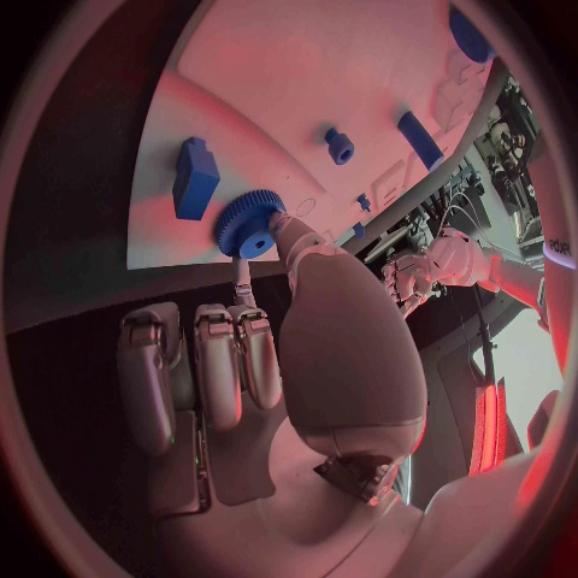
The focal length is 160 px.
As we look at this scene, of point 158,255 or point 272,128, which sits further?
point 158,255

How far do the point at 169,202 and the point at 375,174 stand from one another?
21.0 centimetres

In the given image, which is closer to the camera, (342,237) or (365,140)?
(365,140)

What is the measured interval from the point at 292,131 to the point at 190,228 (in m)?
0.084

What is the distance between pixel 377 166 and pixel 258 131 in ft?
0.502

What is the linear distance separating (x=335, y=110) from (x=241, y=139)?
51 millimetres

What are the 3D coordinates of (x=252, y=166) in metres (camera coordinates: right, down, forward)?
(-0.020, -0.060, 0.087)

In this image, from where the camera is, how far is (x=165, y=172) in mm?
60

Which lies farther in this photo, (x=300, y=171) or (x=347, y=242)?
(x=347, y=242)

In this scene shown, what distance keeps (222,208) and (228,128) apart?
1.98 inches

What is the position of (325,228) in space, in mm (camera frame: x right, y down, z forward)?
(63, -74, 236)

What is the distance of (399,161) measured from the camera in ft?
0.507

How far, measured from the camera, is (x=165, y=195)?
7.1 centimetres

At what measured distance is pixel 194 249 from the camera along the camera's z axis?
0.412ft

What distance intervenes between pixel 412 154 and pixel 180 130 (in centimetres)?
25.2

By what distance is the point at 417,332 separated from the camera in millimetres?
2116

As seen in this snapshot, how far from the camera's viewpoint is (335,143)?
72mm

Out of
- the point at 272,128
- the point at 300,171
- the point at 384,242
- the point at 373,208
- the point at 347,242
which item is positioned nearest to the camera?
the point at 272,128

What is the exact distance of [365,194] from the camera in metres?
0.199

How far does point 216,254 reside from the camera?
15.1 centimetres

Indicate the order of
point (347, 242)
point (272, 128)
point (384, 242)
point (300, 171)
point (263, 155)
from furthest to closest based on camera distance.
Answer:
point (384, 242) > point (347, 242) > point (300, 171) > point (263, 155) > point (272, 128)

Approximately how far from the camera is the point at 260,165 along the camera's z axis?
9.0cm

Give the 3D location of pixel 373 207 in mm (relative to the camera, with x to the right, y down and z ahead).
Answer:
(167, -122, 263)
